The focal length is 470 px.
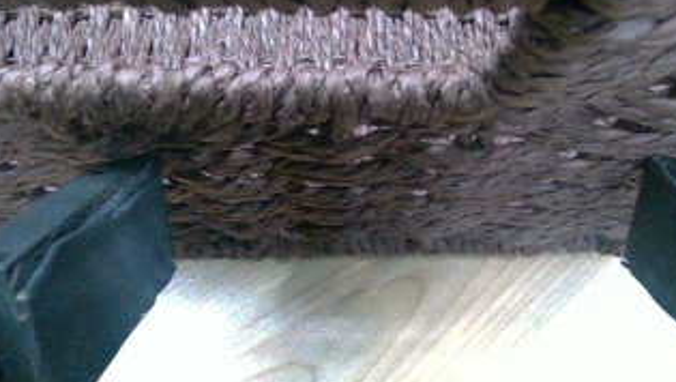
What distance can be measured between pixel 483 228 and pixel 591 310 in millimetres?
49

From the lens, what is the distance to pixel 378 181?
0.086m

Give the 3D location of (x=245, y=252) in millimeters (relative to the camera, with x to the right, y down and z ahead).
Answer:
(-24, 16, 125)

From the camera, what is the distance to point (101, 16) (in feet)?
0.520

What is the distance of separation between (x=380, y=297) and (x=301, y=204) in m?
0.047

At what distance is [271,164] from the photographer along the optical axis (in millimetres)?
82

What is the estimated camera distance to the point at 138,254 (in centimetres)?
7.6

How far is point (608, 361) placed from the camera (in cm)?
11.9

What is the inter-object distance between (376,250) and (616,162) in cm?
6.5

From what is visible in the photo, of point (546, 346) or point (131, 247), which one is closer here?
point (131, 247)

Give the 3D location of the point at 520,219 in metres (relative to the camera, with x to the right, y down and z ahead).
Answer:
(0.040, 0.006, 0.100)

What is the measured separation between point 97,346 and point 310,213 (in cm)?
4.5

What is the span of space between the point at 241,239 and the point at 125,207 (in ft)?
0.134

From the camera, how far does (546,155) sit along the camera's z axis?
0.254ft

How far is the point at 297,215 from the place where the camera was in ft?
0.325

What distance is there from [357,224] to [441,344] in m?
0.045

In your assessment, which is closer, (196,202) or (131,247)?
(131,247)

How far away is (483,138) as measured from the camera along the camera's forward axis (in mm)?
74

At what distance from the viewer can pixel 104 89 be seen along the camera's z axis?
0.063 meters

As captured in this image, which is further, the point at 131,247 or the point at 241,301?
the point at 241,301

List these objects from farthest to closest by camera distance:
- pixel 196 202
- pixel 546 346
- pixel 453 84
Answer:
pixel 546 346 > pixel 196 202 > pixel 453 84

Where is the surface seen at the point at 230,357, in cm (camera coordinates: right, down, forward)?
(-2.8, 4.4, 12.5)

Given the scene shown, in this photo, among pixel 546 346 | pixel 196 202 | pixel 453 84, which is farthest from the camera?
pixel 546 346
